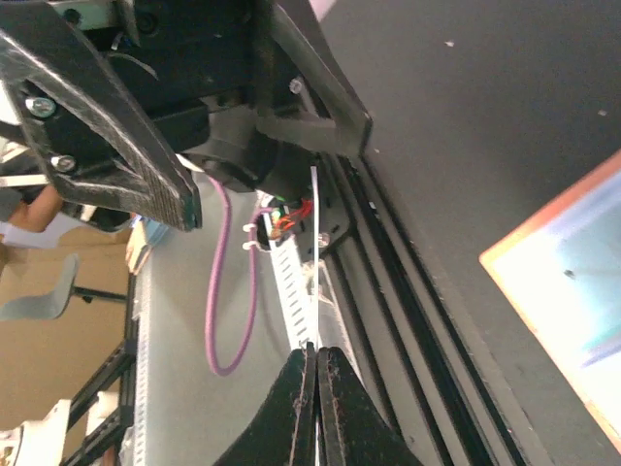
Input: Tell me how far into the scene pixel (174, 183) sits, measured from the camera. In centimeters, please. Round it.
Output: Close to 10cm.
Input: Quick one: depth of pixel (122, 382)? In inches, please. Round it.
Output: 27in or so.
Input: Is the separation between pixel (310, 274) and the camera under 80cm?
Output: yes
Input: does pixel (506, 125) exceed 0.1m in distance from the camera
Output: yes
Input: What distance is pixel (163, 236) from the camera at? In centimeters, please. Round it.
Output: The camera is 75cm from pixel (163, 236).
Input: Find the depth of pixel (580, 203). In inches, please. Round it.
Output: Depth: 9in.
